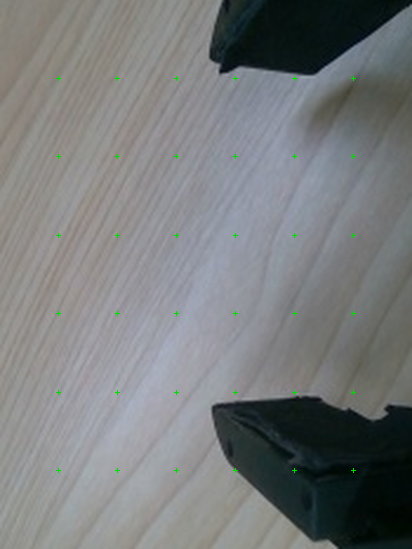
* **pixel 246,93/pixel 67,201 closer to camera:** pixel 246,93
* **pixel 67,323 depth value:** 0.15 metres
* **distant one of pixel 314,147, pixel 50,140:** pixel 50,140
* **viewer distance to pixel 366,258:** 0.11 metres
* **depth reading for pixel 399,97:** 0.11 metres
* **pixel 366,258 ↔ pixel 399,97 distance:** 0.03 metres
